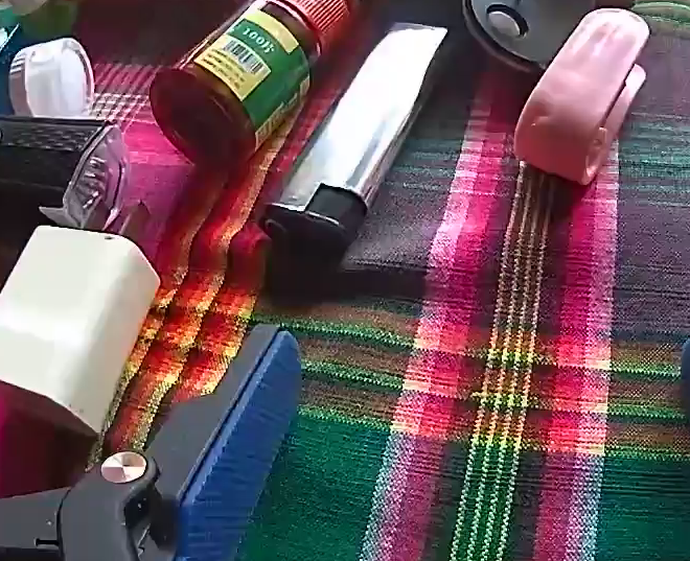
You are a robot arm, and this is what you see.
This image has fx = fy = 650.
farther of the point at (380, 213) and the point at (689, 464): point at (380, 213)
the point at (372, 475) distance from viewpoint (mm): 117
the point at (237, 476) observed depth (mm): 94
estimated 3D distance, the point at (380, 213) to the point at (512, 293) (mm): 37
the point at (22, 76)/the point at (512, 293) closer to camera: point at (512, 293)
